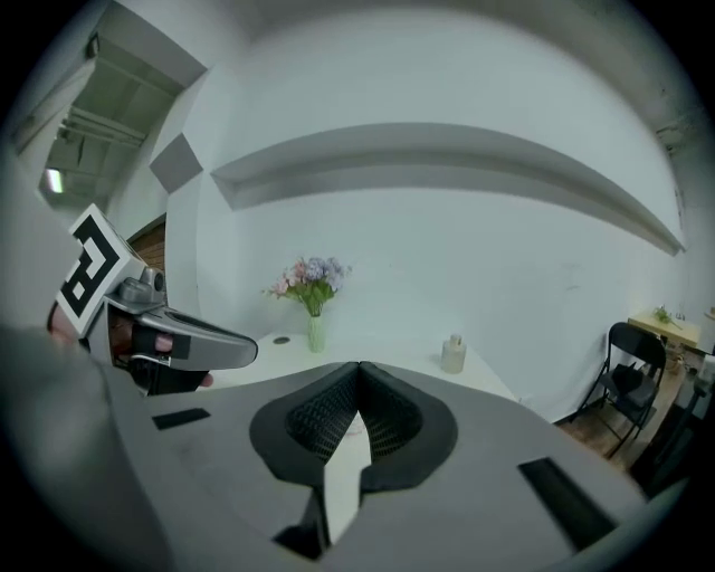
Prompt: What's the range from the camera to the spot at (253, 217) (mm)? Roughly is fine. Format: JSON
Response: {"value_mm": 681}

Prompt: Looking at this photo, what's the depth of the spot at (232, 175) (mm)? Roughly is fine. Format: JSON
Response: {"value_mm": 605}

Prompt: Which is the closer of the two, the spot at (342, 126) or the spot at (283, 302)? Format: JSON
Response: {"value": "spot at (342, 126)"}

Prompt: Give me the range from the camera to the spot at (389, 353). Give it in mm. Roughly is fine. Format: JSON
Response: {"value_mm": 534}

